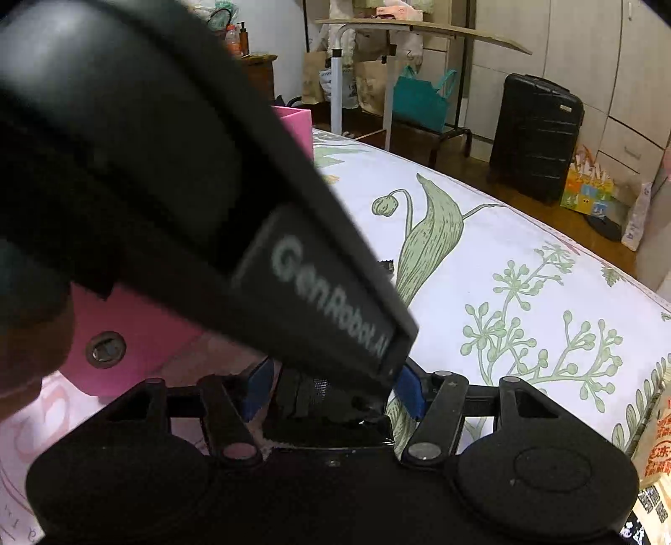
more distant: the surface at [525, 363] or the surface at [451, 87]: The surface at [451, 87].
the surface at [301, 86] observed depth: 1.607m.
distance camera to the surface at [437, 183]: 0.328m.
the surface at [477, 193] z distance from camera: 0.328m.
nearer of the surface at [566, 268] and the surface at [515, 462]: The surface at [515, 462].
